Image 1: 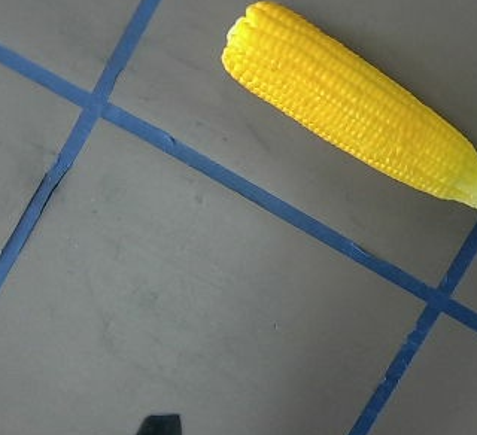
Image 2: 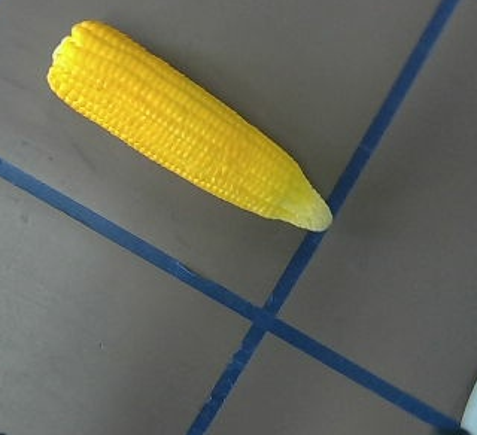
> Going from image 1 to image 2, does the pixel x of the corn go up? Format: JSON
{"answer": "no"}
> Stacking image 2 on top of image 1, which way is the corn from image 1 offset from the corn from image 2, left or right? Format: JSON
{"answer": "right"}
